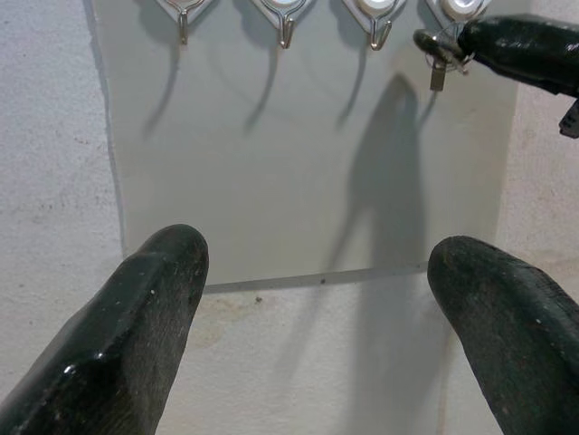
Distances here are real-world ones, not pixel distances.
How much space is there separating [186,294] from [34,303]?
0.734 feet

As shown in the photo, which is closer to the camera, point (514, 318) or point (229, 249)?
point (514, 318)

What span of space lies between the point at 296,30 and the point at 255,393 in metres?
0.277

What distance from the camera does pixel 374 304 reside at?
30.4 cm

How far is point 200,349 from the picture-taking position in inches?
11.07

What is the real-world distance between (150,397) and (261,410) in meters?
0.274

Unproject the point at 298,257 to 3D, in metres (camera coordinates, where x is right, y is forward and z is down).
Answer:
(0.006, 0.276, 0.031)

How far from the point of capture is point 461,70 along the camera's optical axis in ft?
0.754

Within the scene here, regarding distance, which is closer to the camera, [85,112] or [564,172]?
[85,112]

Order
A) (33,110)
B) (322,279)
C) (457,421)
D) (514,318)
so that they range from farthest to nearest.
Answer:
1. (457,421)
2. (322,279)
3. (33,110)
4. (514,318)

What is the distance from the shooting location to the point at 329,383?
315 millimetres

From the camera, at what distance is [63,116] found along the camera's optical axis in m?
0.219

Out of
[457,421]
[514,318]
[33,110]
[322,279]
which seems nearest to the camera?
[514,318]

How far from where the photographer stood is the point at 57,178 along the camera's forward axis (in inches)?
8.96

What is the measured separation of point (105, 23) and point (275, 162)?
0.129 meters

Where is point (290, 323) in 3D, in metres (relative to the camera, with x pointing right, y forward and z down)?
(-0.001, 0.292, 0.086)

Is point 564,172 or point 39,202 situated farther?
point 564,172

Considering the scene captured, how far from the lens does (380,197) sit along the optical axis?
27.6 centimetres

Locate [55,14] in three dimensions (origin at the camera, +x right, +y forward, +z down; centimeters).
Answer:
(-13.2, 20.3, -11.4)

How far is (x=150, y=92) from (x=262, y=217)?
10.8 centimetres

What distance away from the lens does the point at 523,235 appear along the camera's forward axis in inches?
12.48

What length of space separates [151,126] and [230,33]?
0.076 m

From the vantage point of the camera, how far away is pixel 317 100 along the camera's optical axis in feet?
0.807
